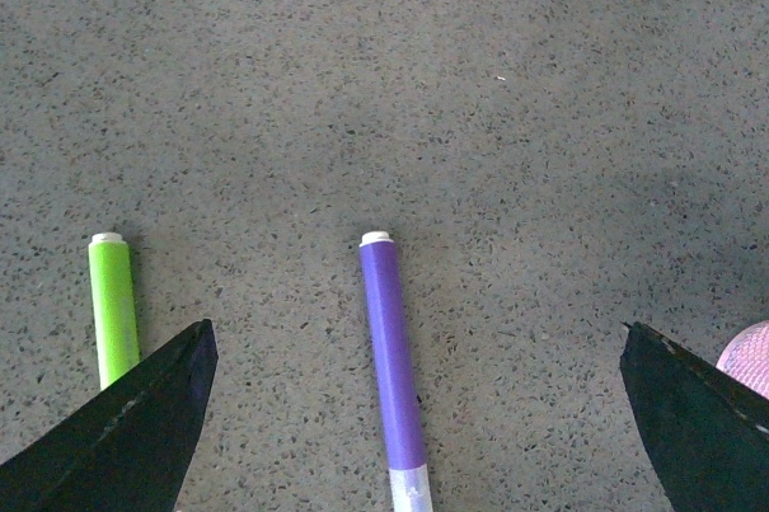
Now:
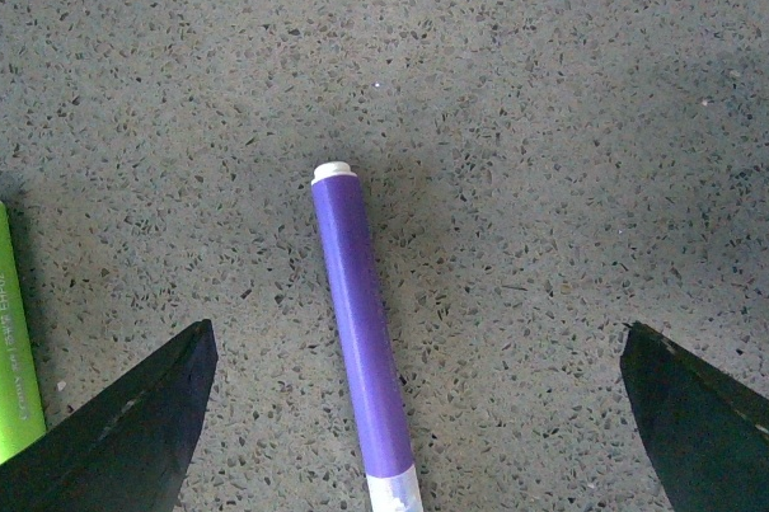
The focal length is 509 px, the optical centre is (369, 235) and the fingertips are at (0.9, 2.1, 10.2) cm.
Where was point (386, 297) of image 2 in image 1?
[410, 334]
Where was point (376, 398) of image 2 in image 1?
[401, 405]
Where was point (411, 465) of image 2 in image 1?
[424, 463]
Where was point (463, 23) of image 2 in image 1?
[476, 134]
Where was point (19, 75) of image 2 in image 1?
[145, 150]
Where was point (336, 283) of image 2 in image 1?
[375, 320]
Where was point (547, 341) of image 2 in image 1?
[529, 376]
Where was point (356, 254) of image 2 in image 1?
[391, 300]
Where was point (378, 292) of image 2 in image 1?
[405, 329]
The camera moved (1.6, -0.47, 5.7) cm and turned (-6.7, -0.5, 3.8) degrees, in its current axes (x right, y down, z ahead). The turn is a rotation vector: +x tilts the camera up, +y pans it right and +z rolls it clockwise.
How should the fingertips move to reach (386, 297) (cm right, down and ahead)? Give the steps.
Same point in image 1: (410, 334)
Lens distortion: small
Without the rotation = (410, 334) rotated by (6.7, 0.5, -3.8) degrees = (418, 270)
Disparity in x = 418 − 386 = 32 px
Pixels from centre = 418 − 369 = 49 px
Depth = (focal length × move right − pixels from centre × move ahead) ÷ disparity = (509 × 1.6 − 49 × 5.7) ÷ 32 = (814.4 − 279.3) ÷ 32 = 535.1 ÷ 32 = 16.7 cm
Right of the camera = (x − centre x) × depth ÷ focal length = (386 − 369) × 16.7 ÷ 509 = 0.6 cm
Down from the camera = (y − centre y) × depth ÷ focal length = (297 − 235) × 16.7 ÷ 509 = 2.0 cm
Offset = (right, down, depth) − fingertips = (0.6, 2.0, 16.7) − (0.9, 2.1, 10.2) = (-0.3, -0.1, 6.5) cm
Is that point where the fingertips would close? no
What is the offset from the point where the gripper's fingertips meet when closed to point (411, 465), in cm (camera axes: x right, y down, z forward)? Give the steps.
Same point in image 1: (424, 463)
Lens distortion: small
Without the rotation = (424, 463) rotated by (6.7, 0.5, -3.8) degrees = (438, 391)
Disparity in y = 391 − 465 = -74 px
Pixels from centre = 391 − 235 = 156 px
Depth = (focal length × move down − pixels from centre × move ahead) ÷ disparity = (509 × (-0.47) − 156 × 5.7) ÷ (-74) = (-239.23 − 889.2) ÷ (-74) = -1128.43 ÷ (-74) = 15.2 cm
Right of the camera = (x − centre x) × depth ÷ focal length = (411 − 369) × 15.2 ÷ 509 = 1.3 cm
Down from the camera = (y − centre y) × depth ÷ focal length = (465 − 235) × 15.2 ÷ 509 = 6.9 cm
Offset = (right, down, depth) − fingertips = (1.3, 6.9, 15.2) − (0.9, 2.1, 10.2) = (0.4, 4.8, 5.0) cm
Is that point where the fingertips would close? no
